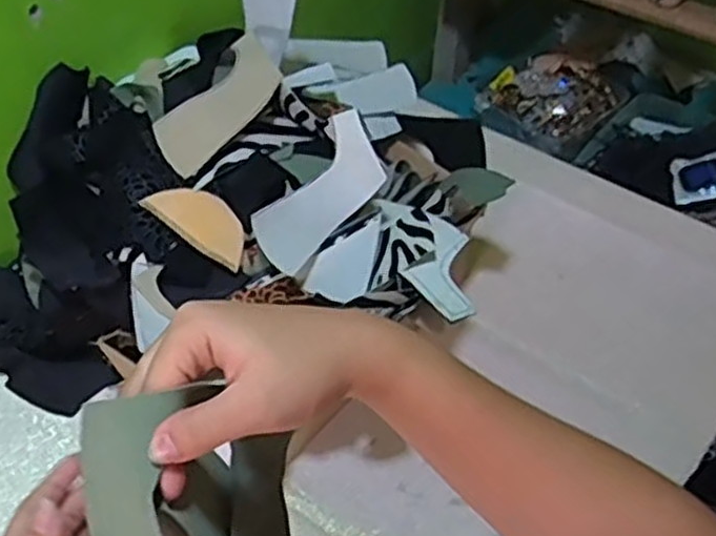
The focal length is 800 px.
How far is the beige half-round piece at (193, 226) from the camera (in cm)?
65.7
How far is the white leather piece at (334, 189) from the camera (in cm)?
60.6
